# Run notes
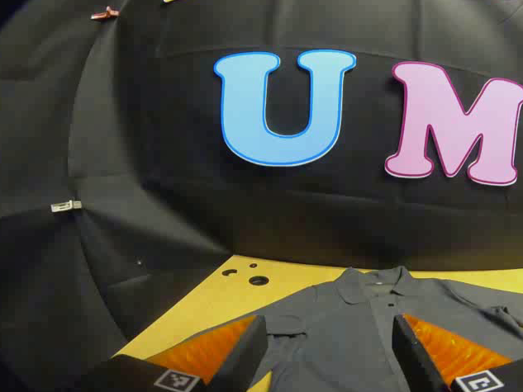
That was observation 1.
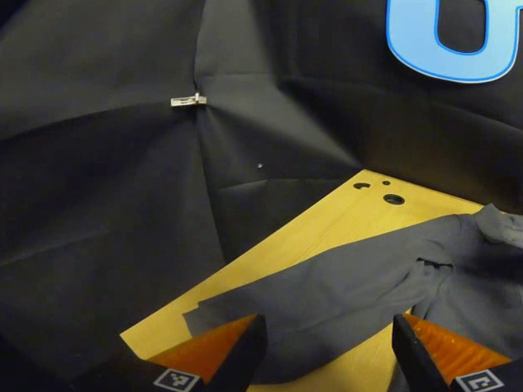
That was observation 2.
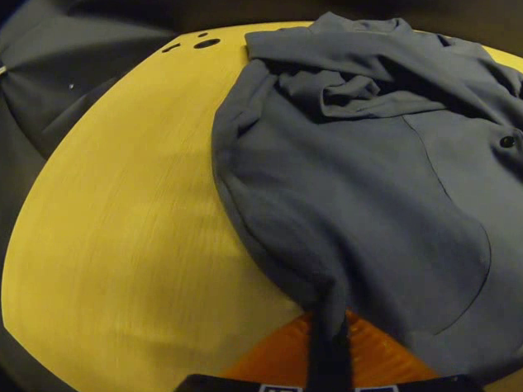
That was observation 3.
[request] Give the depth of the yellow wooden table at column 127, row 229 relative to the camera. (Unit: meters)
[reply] Approx. 0.199 m.
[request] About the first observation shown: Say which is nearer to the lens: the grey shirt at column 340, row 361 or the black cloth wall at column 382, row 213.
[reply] The grey shirt.
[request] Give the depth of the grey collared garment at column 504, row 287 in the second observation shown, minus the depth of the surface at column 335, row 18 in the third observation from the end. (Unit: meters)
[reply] -0.207 m.
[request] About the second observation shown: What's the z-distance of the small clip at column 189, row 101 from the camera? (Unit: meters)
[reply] Approx. 0.645 m.
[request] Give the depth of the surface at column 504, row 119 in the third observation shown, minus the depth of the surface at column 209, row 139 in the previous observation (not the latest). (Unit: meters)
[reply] -0.531 m.
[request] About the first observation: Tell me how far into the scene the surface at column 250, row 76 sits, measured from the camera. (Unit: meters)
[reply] Approx. 0.584 m.
